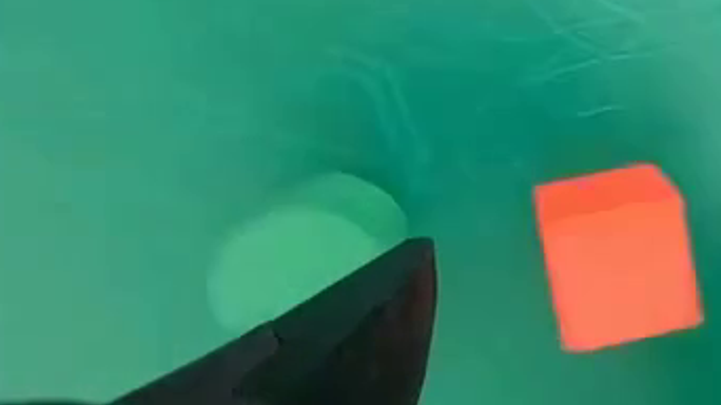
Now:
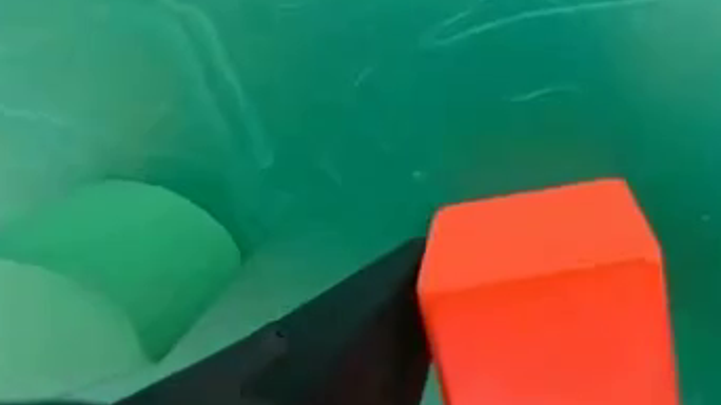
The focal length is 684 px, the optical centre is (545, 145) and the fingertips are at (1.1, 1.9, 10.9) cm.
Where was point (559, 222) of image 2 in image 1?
[615, 185]
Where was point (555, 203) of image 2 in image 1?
[610, 176]
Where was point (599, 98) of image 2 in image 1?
[634, 111]
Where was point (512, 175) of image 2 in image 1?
[580, 163]
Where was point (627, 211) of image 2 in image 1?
[658, 183]
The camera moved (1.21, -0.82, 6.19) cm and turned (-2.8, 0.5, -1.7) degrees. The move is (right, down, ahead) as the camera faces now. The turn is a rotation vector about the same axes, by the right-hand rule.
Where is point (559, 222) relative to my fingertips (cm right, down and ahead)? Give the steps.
In image 1: (615, 185)
Lens distortion: small
With the camera's turn undone = (615, 185) rotated by (2.8, -0.5, 1.7) degrees = (608, 153)
Disparity in y = 153 − 222 = -69 px
Pixels from centre = 153 − 145 = 8 px
Depth = (focal length × move down − pixels from centre × move ahead) / disparity = (684 × (-0.82) − 8 × 6.19) / (-69) = (-560.88 − 49.52) / (-69) = -610.4 / (-69) = 8.8 cm
Right of the camera = (x − centre x) × depth / focal length = (559 − 545) × 8.8 / 684 = 0.2 cm
Down from the camera = (y − centre y) × depth / focal length = (222 − 145) × 8.8 / 684 = 1.0 cm
Offset = (right, down, depth) − fingertips = (0.2, 1.0, 8.8) − (1.1, 1.9, 10.9) = (-0.9, -0.9, -2.1) cm
If I closed now, would that point be between the fingertips? maybe
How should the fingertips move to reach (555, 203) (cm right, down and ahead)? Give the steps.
In image 1: (610, 176)
Lens distortion: small
With the camera's turn undone = (610, 176) rotated by (2.8, -0.5, 1.7) degrees = (603, 144)
Disparity in y = 144 − 203 = -59 px
Pixels from centre = 144 − 145 = -1 px
Depth = (focal length × move down − pixels from centre × move ahead) / disparity = (684 × (-0.82) − (-1) × 6.19) / (-59) = (-560.88 − (-6.19)) / (-59) = -554.69 / (-59) = 9.4 cm
Right of the camera = (x − centre x) × depth / focal length = (555 − 545) × 9.4 / 684 = 0.1 cm
Down from the camera = (y − centre y) × depth / focal length = (203 − 145) × 9.4 / 684 = 0.8 cm
Offset = (right, down, depth) − fingertips = (0.1, 0.8, 9.4) − (1.1, 1.9, 10.9) = (-1.0, -1.1, -1.5) cm
If I closed now, would that point be between the fingertips? maybe
